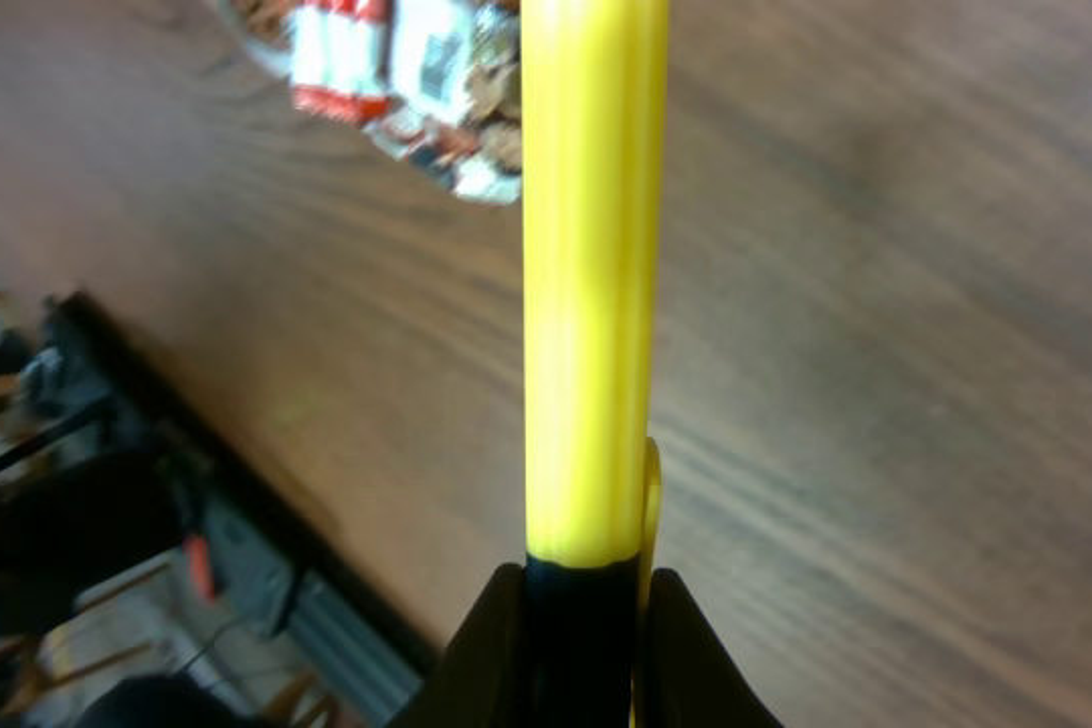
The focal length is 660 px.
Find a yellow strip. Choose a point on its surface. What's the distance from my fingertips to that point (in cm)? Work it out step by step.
Where the fingertips would meet: at (595, 602), depth ≈ 9.5 cm
Yellow strip: at (591, 39), depth ≈ 5.8 cm
Ahead = object depth - fingertip depth = 5.8 - 9.5 = -3.7 cm
Right of the fingertips ≈ 0.0 cm
Down from the fingertips ≈ -6.3 cm
Straight-line distance = sqrt(ahead^2 + right^2 + down^2) = sqrt((-3.7)^2 + 0.0^2 + (-6.3)^2) = 7.3 cm
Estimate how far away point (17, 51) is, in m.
0.39
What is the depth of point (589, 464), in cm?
6.9
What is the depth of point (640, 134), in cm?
6.2
